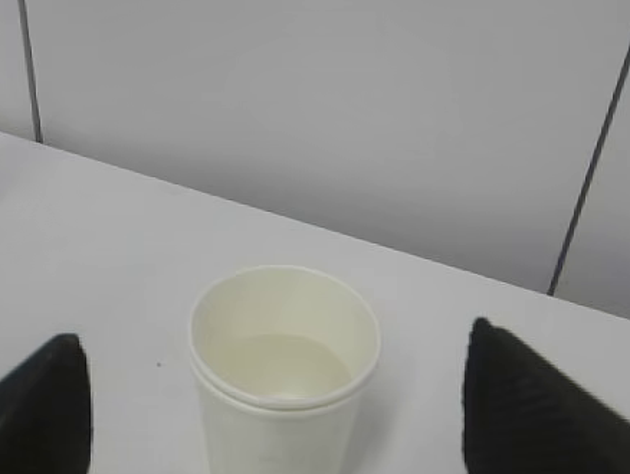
Question: Estimate, in the real 3D scene, the distance from the point at (17, 385) to the point at (151, 432).
Answer: 246 mm

Question: quick q: the point at (17, 385) under 66 mm from the cam?
Answer: No

Question: Is the gap between the camera and the point at (151, 432) smaller than 700 mm?
Answer: Yes

Question: What's the camera's distance to the point at (325, 363)?
Answer: 282 mm

